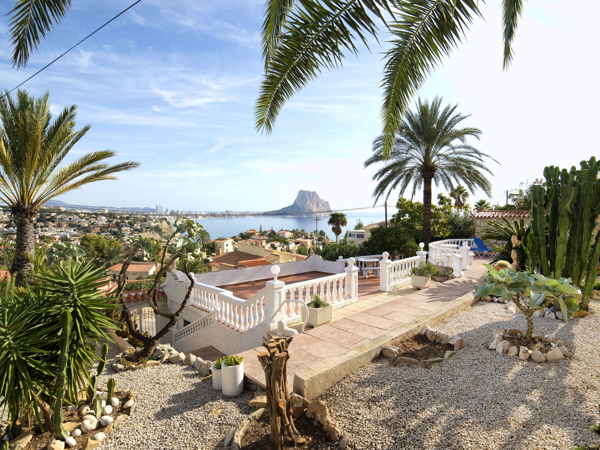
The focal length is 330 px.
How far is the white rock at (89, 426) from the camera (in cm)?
322.9
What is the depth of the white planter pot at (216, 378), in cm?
407.4
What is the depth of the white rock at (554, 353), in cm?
409.8
